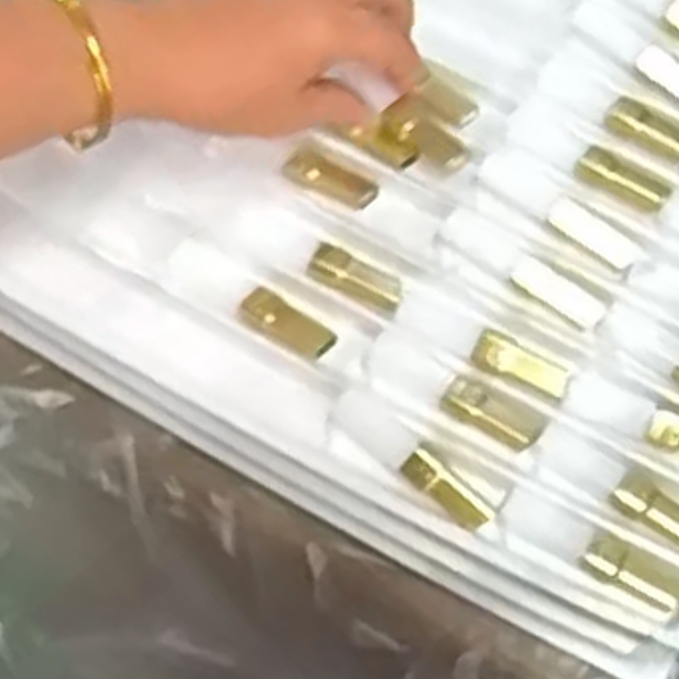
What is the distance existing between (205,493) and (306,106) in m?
0.175

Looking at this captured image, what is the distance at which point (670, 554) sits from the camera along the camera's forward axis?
1.610ft

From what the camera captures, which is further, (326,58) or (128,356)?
(128,356)

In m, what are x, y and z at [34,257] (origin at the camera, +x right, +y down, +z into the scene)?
(-0.129, -0.035, 0.546)

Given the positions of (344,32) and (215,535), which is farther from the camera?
(215,535)

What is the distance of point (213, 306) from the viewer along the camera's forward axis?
529 millimetres

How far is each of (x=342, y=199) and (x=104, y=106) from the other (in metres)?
0.128

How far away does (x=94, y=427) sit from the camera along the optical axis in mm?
572

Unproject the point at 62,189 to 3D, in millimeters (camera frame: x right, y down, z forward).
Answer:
(-121, -66, 561)

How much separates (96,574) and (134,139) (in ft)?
0.687

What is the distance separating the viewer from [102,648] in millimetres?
589

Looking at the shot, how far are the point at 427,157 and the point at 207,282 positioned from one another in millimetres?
110

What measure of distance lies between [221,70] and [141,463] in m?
0.191

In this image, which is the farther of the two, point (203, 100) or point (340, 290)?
point (340, 290)

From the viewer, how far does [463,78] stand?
1.834 ft

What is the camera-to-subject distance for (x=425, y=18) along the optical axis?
56.7 centimetres

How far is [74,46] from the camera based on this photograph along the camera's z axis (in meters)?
0.430

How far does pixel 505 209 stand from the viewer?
53.9 cm

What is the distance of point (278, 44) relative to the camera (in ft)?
1.551

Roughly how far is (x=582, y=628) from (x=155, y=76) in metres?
0.263

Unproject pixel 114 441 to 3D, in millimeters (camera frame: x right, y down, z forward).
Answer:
(-99, 45, 569)
